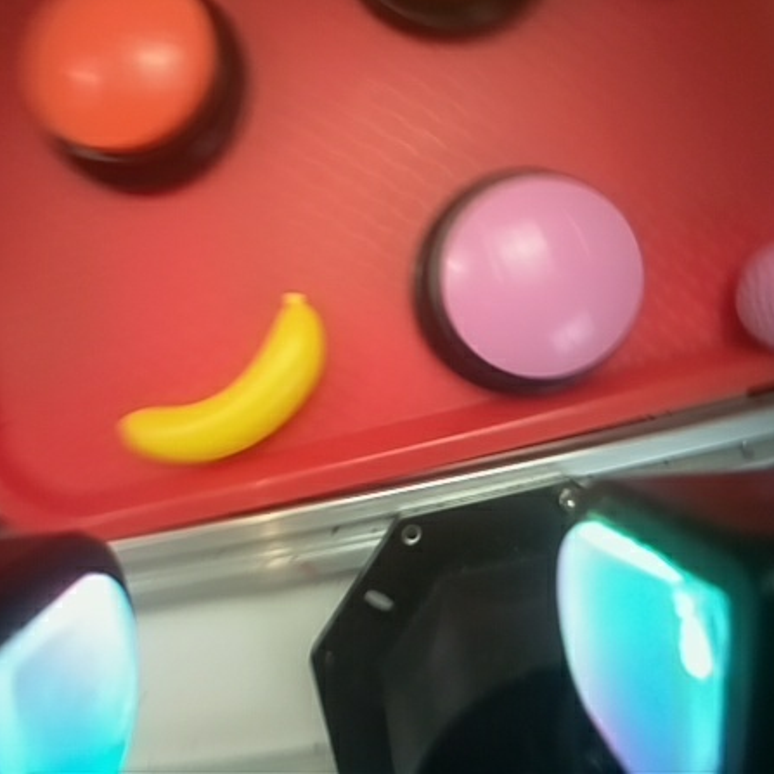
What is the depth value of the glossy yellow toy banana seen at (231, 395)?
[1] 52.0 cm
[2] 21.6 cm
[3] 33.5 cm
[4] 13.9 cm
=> [2] 21.6 cm
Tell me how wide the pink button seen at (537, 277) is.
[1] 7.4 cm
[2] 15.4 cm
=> [1] 7.4 cm
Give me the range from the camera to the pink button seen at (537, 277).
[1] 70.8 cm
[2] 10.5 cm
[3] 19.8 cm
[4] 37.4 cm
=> [3] 19.8 cm
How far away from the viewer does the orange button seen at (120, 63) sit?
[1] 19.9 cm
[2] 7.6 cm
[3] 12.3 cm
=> [1] 19.9 cm
